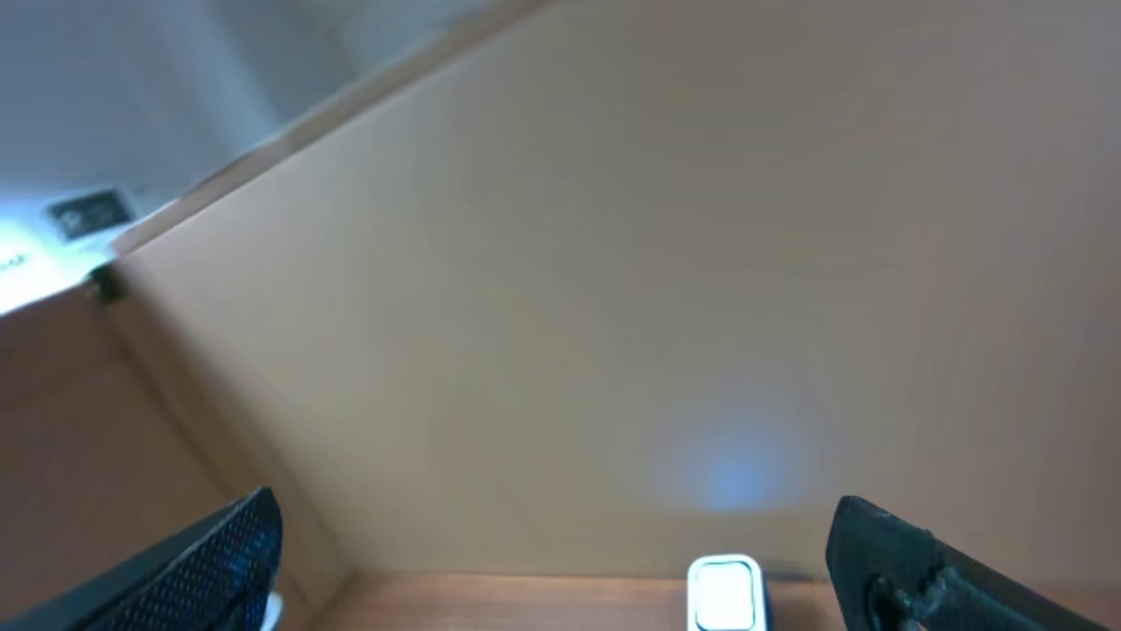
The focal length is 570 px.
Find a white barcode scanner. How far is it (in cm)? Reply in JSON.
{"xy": [726, 589], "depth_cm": 68.0}
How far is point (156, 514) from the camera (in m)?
0.961
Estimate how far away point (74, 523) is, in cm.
87.1
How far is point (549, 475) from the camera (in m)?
0.833
